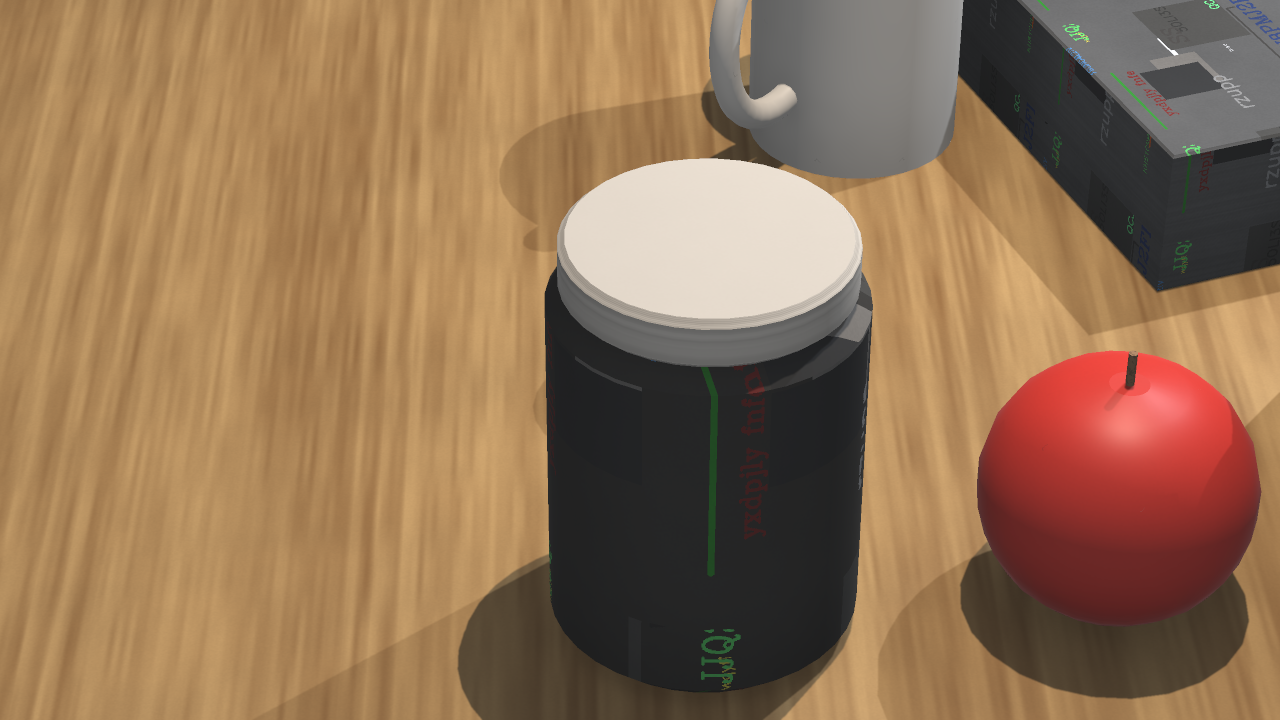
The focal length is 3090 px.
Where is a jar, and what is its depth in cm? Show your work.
Pixel: (706, 423)
Opposite edges: (709, 159), (709, 691)
Size in the image = 691 - 159 = 532 px
Real size ≈ 14.3 cm
Depth = focal length * real size / size in the image = 3090 * 14.3 / 532 = 83.1 cm
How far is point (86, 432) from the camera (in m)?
0.939
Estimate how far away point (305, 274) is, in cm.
100.9
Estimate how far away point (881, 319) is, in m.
0.989
